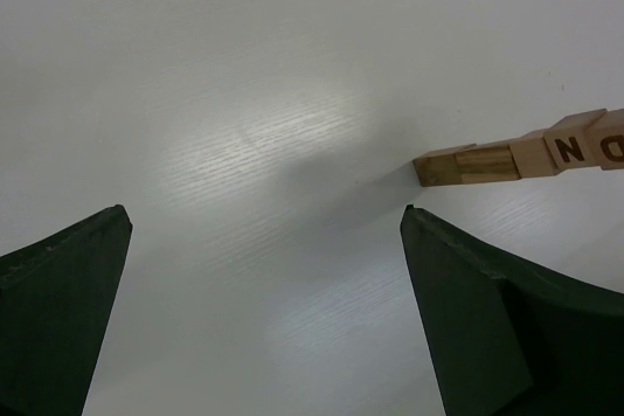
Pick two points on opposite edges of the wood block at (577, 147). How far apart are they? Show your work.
Physical size ≈ 3.6 cm
Edge pixels: (574, 115), (579, 167)
Apparent size = √((579 − 574)² + (167 − 115)²) = 52 px
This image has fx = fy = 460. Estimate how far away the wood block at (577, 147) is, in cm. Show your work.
Depth = focal length × physical size / apparent size = 460 × 3.6 / 52 = 31.8 cm
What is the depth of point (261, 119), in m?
0.402
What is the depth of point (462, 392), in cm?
10.3
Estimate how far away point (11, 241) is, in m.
0.323
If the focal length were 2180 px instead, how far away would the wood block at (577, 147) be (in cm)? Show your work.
Depth = focal length × physical size / apparent size = 2180 × 3.6 / 52 = 150.9 cm
